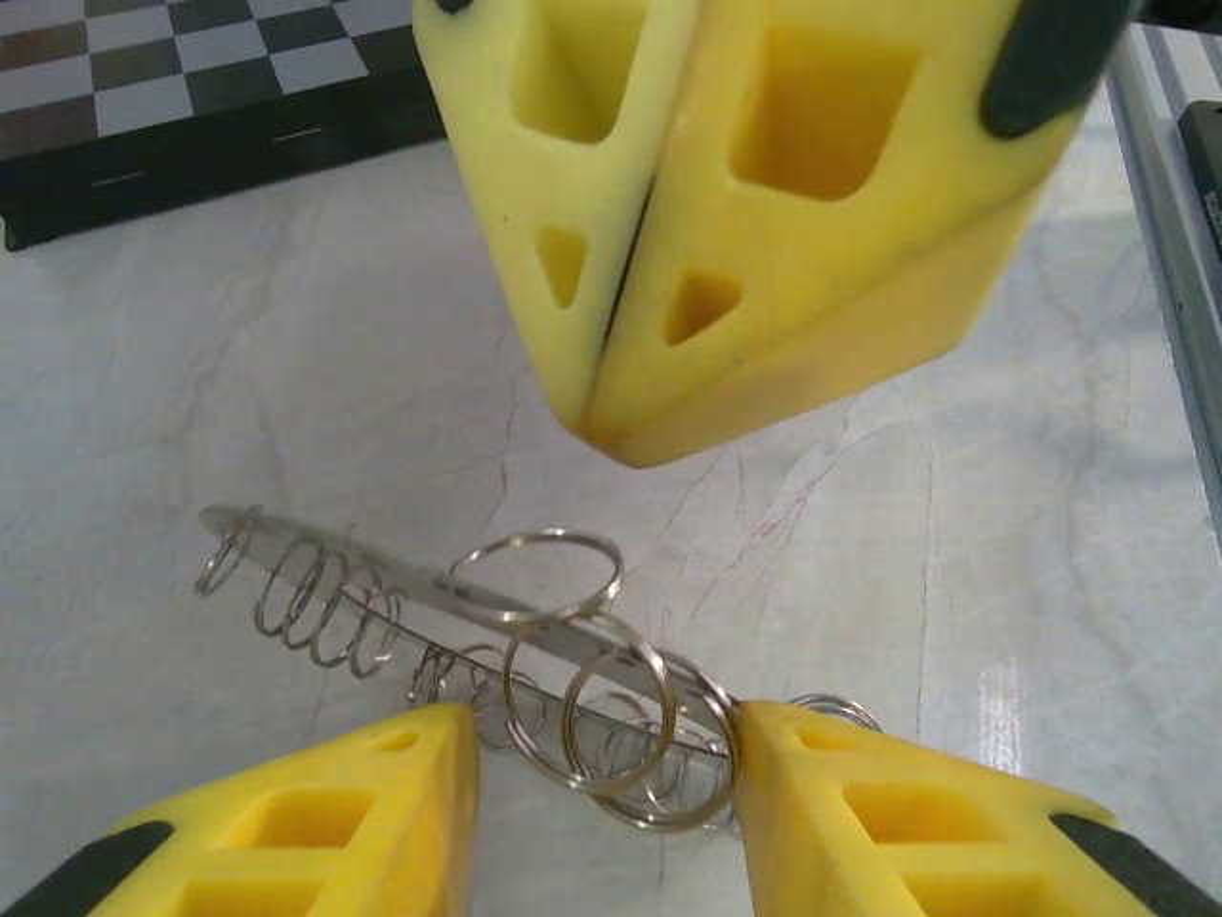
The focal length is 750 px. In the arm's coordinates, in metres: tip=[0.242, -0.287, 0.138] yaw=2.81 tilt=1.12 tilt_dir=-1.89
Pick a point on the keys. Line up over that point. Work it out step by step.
Keys: pixel (316, 608)
Where the gripper would land: (619, 895)
Gap right in the picture ≈ -0.093 m
Gap up in the picture ≈ 0.080 m
Picture right, in the arm's axes = (cos(yaw), sin(yaw)) = (cos(2.81), sin(2.81)) = (-0.946, 0.326)
Picture up, in the arm's axes = (-sin(yaw), cos(yaw)) = (-0.326, -0.946)
Move = gap right · picture right + gap up · picture up = -0.093 · (-0.946, 0.326) + 0.080 · (-0.326, -0.946) = (0.062, -0.106) m
Goal = tip + move = (0.242, -0.287) + (0.062, -0.106) = (0.304, -0.393) m
Length of the move = √(0.062² + (-0.106)²) = 0.123 m
Already lined up (within 0.02 m)? 0.123 ≥ 0.02, so no
